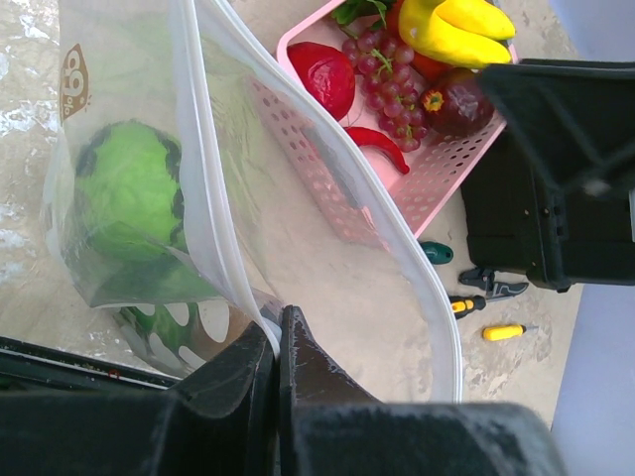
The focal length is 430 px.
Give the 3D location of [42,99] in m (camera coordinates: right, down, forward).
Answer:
(-0.190, -0.095, 0.287)

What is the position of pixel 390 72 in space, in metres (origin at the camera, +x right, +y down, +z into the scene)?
(0.075, -0.171, 0.445)

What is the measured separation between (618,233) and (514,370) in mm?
328

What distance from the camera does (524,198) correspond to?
0.496 m

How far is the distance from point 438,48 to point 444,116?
6.9cm

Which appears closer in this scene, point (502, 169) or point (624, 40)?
point (502, 169)

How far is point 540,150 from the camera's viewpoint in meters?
0.230

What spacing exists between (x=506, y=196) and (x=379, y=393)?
279 mm

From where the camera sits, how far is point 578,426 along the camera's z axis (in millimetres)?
797

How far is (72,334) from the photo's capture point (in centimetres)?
30.5

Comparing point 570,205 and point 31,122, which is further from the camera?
point 570,205

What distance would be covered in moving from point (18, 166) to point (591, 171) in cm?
34.6

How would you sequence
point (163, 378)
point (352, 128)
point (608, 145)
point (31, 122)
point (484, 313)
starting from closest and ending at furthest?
point (608, 145), point (31, 122), point (163, 378), point (352, 128), point (484, 313)

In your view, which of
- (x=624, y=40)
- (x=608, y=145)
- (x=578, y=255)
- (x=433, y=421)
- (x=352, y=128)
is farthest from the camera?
(x=624, y=40)

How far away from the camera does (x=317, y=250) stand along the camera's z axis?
43.9cm

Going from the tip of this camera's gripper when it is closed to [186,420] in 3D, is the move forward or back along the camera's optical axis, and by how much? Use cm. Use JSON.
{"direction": "back", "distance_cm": 11.0}

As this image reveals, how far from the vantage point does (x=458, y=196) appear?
1.903 feet

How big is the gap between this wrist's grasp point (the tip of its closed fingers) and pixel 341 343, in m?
0.331

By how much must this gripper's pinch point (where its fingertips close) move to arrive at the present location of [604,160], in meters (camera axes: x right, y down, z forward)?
(0.154, -0.064, 0.066)

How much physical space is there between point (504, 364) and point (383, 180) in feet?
1.261

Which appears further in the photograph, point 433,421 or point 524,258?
point 524,258

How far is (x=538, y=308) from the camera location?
0.726 metres

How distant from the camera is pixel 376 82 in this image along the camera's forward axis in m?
0.446

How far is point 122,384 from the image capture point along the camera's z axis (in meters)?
0.326

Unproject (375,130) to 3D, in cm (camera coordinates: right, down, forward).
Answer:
(6.4, -11.9, 47.5)

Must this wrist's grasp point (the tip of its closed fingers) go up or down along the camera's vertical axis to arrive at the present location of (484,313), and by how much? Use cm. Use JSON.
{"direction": "down", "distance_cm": 8.5}

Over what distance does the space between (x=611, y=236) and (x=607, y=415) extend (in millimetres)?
501
